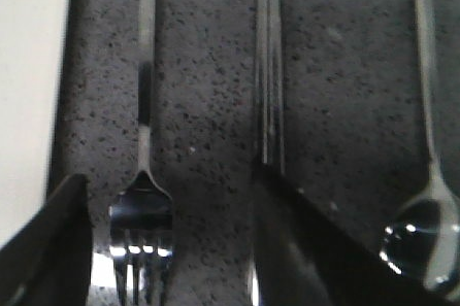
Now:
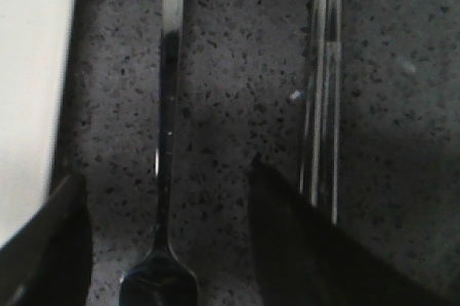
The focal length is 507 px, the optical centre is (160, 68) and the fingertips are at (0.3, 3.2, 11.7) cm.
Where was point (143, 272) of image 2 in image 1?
[128, 195]
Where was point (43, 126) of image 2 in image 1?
[48, 88]
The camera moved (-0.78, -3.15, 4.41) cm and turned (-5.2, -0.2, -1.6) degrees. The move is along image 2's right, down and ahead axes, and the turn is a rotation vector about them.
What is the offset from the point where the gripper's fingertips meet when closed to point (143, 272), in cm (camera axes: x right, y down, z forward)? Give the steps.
In image 1: (128, 195)
Lens distortion: small
Without the rotation = (128, 195) rotated by (5.2, 0.2, 1.6) degrees = (128, 146)
Shift in y = 146 - 272 = -126 px
Pixels from centre = 146 - 68 = 78 px
Depth = (focal length × move down - pixels from centre × move ahead) / shift = (507 × (-3.15) - 78 × 4.41) / (-126) = (-1597.05 - 343.98) / (-126) = -1941.03 / (-126) = 15.4 cm
Right of the camera = (x - centre x) × depth / focal length = (143 - 160) × 15.4 / 507 = -0.5 cm
Down from the camera = (y - centre y) × depth / focal length = (272 - 68) × 15.4 / 507 = 6.2 cm
Offset = (right, down, depth) - fingertips = (-0.5, 6.2, 15.4) - (0.3, 3.2, 11.7) = (-0.8, 3.0, 3.7) cm
Between the fingers? no
